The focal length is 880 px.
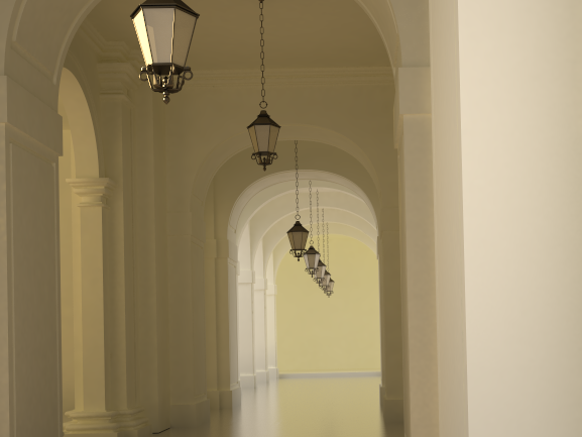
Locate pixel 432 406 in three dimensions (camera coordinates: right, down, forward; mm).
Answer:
(1262, 1676, 7728)

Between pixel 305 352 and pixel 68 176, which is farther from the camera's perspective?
pixel 305 352

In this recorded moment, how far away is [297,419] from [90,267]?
5.25 meters

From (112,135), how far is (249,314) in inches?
611

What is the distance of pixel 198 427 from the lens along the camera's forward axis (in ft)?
53.1

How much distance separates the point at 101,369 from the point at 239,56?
5.97 metres

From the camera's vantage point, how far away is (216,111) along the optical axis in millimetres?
17066

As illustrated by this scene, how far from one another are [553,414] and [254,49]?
13.1 meters

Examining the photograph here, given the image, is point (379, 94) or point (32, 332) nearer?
point (32, 332)

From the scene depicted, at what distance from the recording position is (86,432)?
14161mm

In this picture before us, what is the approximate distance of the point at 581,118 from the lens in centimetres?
347

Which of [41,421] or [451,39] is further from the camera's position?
[41,421]

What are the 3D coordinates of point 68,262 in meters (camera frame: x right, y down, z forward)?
(-5.26, 1.09, 21.53)

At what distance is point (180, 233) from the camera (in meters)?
16.8

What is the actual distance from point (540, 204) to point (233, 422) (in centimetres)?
1429

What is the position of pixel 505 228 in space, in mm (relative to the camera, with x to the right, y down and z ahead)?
(844, 37, 3435)

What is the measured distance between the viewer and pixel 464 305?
344 cm

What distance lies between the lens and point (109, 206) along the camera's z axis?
15.2 m

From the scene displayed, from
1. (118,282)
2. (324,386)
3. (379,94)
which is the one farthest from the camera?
(324,386)

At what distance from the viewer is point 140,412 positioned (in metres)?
15.2

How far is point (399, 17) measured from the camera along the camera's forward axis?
27.0 ft

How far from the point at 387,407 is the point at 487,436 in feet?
42.6

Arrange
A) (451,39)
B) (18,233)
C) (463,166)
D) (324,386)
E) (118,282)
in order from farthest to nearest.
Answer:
(324,386) > (118,282) > (18,233) > (451,39) > (463,166)
